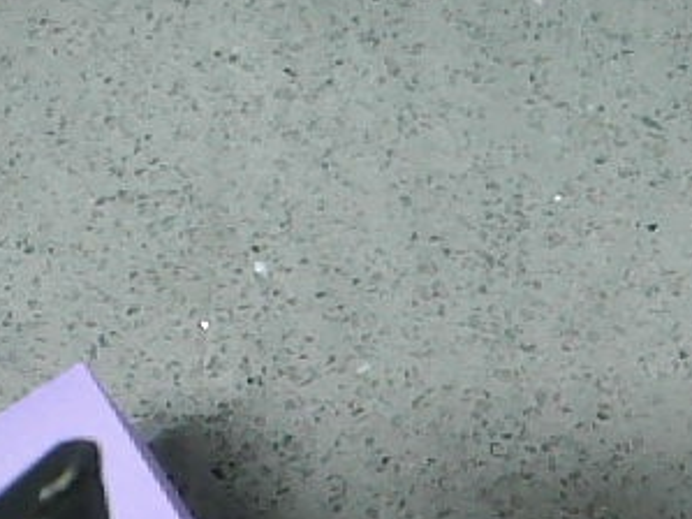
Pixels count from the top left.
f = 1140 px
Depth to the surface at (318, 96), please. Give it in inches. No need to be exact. 13 inches
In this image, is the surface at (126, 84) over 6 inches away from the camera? yep
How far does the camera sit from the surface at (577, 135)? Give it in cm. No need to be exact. 32 centimetres
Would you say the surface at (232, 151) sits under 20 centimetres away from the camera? nope
